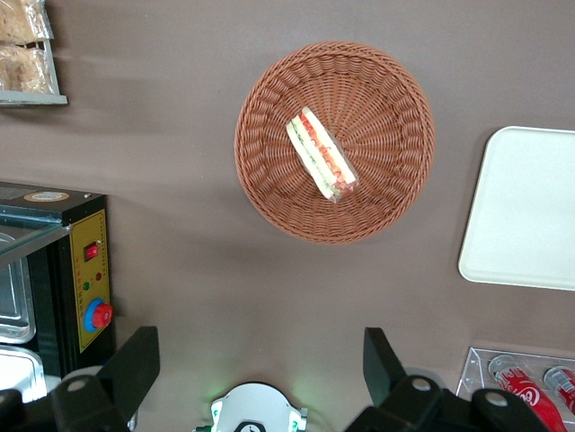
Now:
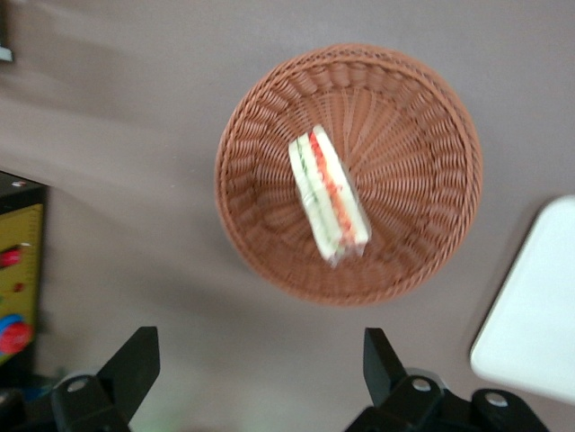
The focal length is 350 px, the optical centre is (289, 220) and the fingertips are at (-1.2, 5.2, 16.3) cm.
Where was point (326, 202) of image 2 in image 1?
[321, 160]
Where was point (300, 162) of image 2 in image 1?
[297, 136]
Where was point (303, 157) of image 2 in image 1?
[298, 132]
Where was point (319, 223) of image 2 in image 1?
[318, 176]
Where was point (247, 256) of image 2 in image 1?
[269, 217]
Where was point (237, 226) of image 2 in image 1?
[258, 195]
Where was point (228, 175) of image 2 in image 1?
[245, 157]
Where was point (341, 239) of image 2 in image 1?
[336, 183]
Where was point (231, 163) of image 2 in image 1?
[246, 147]
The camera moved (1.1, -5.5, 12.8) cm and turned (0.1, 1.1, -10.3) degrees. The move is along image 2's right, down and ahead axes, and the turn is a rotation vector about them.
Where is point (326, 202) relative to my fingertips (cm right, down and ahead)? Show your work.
Same point in image 1: (321, 160)
Lens distortion: small
With the camera's turn undone = (321, 160) rotated by (-0.1, -1.1, 10.3) degrees = (324, 167)
Disparity in y = 167 - 202 = -35 px
Pixels from centre = 167 - 220 = -53 px
Depth = (focal length · move down - pixels from centre · move ahead) / disparity = (350 · (-5.5) - (-53) · 12.8) / (-35) = (-1925 - (-678.4)) / (-35) = -1246.6 / (-35) = 35.6 cm
Right of the camera = (x - centre x) · depth / focal length = (326 - 289) · 35.6 / 350 = 3.8 cm
Down from the camera = (y - centre y) · depth / focal length = (202 - 220) · 35.6 / 350 = -1.8 cm
Offset = (right, down, depth) - fingertips = (3.8, -1.8, 35.6) - (-1.2, 5.2, 16.3) = (5.0, -7.0, 19.3) cm
Between the fingers? no
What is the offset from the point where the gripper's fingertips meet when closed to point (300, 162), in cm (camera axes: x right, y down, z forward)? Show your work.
Same point in image 1: (297, 136)
Lens distortion: small
With the camera's turn undone = (297, 136) rotated by (-0.1, -1.1, 10.3) degrees = (305, 139)
Disparity in y = 139 - 162 = -23 px
Pixels from centre = 139 - 220 = -81 px
Depth = (focal length · move down - pixels from centre · move ahead) / disparity = (350 · (-5.5) - (-81) · 12.8) / (-23) = (-1925 - (-1036.8)) / (-23) = -888.2 / (-23) = 38.6 cm
Right of the camera = (x - centre x) · depth / focal length = (300 - 289) · 38.6 / 350 = 1.2 cm
Down from the camera = (y - centre y) · depth / focal length = (162 - 220) · 38.6 / 350 = -6.4 cm
Offset = (right, down, depth) - fingertips = (1.2, -6.4, 38.6) - (-1.2, 5.2, 16.3) = (2.4, -11.6, 22.3) cm
Between the fingers? no
